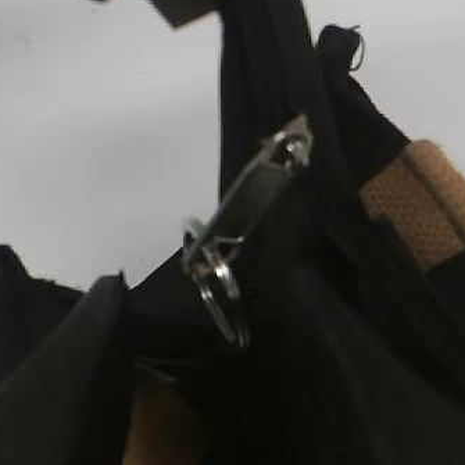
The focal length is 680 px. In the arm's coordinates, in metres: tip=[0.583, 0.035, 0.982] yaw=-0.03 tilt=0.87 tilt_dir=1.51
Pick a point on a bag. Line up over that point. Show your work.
Bag: at (335, 372)
Going straight down, the gripper lands at: (183, 440)
Gap right in the image ~ 0.013 m
Gap up in the image ~ -0.014 m (measured in the arm's xy plane; from this camera angle, the point appears above the landing spot)
Image right, in the arm's axes = (cos(yaw), sin(yaw)) = (cos(-0.03), sin(-0.03)) = (1.000, -0.030)
Image up, in the arm's axes = (-sin(yaw), cos(yaw)) = (0.030, 1.000)
Move = gap right * image right + gap up * image up = 0.013 * (1.000, -0.030) + (-0.014) * (0.030, 1.000) = (0.013, -0.014) m
New position = tip + move = (0.583, 0.035) + (0.013, -0.014) = (0.596, 0.021) m
Length of the move = sqrt(0.013**2 + (-0.014)**2) = 0.019 m
Lined up before moving (within 0.02 m)? 0.019 < 0.02, so yes
